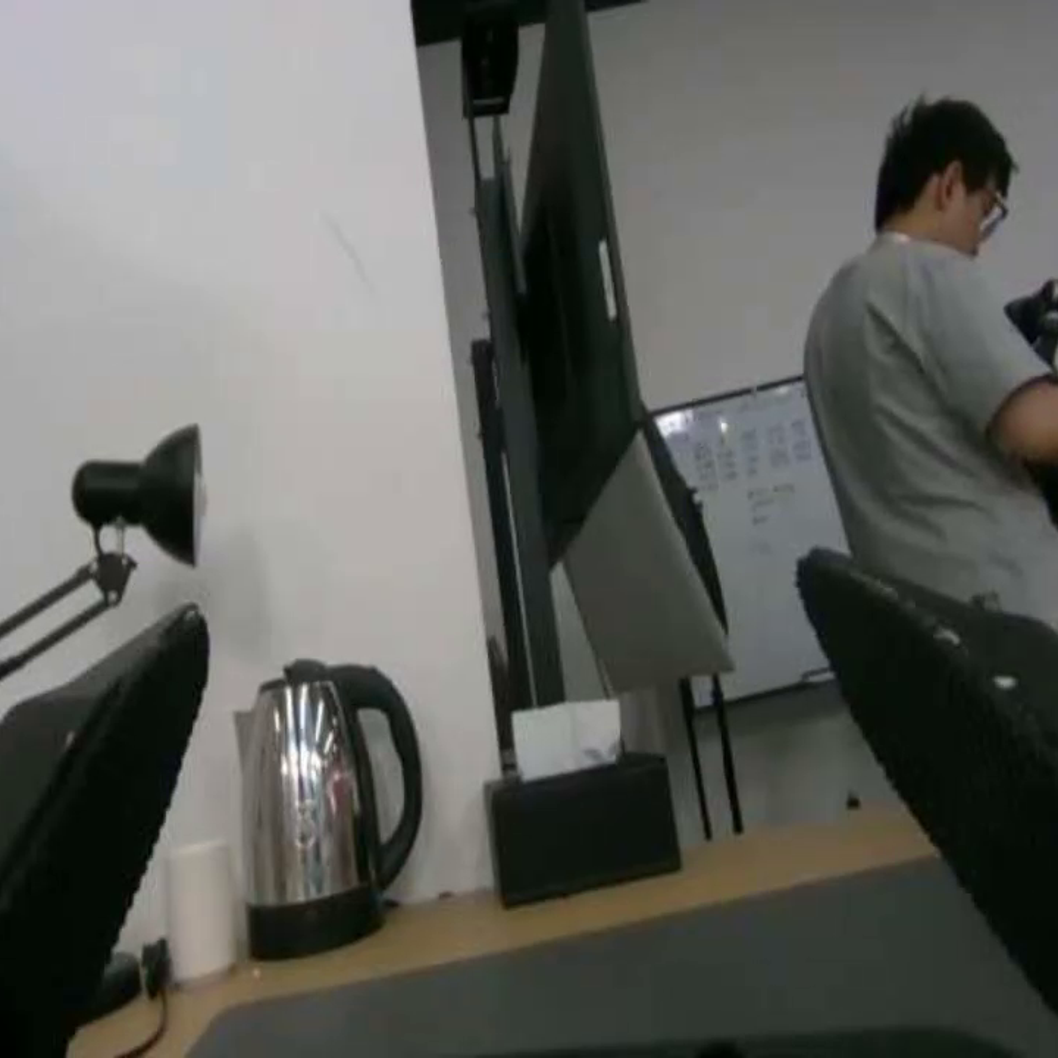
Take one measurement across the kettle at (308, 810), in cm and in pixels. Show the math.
Actual span ≈ 19.9 cm
Endpoints: (244, 810), (420, 810)
Apparent span = 420 - 244 = 176 px
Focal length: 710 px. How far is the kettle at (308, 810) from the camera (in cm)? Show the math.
Depth = focal length × actual span / apparent span = 710 × 19.9 / 176 = 80.3 cm
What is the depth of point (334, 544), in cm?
93.6
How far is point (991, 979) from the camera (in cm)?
37.9
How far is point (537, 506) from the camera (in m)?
1.056
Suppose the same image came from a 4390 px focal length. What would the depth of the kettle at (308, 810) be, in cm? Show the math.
Depth = focal length × actual span / apparent span = 4390 × 19.9 / 176 = 496.4 cm
